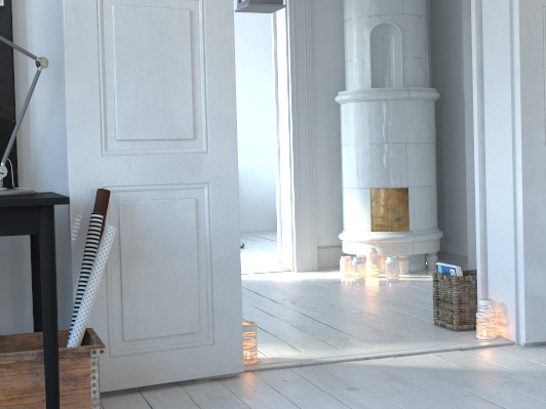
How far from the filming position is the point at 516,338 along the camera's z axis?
406cm

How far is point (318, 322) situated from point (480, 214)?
1.04m

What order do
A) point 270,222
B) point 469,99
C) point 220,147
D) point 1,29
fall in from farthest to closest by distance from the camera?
point 270,222
point 469,99
point 220,147
point 1,29

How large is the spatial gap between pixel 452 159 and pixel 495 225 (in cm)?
287

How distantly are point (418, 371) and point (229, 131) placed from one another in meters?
1.20

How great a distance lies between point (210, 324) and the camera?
3517mm

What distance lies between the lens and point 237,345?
11.7ft

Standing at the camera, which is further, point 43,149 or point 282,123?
point 282,123

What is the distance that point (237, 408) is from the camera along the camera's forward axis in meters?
3.14

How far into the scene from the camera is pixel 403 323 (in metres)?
4.64

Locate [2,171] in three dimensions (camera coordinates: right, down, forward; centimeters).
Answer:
(-91, -11, 306)

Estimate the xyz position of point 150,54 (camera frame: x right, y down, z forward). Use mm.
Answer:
(-455, -557, 3369)

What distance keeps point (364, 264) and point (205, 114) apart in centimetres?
302

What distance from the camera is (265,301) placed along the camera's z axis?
550 cm

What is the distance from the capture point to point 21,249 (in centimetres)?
338

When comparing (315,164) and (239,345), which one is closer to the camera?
(239,345)

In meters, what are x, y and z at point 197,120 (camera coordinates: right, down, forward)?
(-0.29, -0.32, 3.47)

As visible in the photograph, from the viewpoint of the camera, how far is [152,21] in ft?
11.1

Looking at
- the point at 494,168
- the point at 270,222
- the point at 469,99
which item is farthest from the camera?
the point at 270,222

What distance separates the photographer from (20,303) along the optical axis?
3.38 m

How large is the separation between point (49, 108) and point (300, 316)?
2079 mm

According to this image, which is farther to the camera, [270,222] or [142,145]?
[270,222]

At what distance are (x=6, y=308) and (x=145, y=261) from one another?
1.76 ft
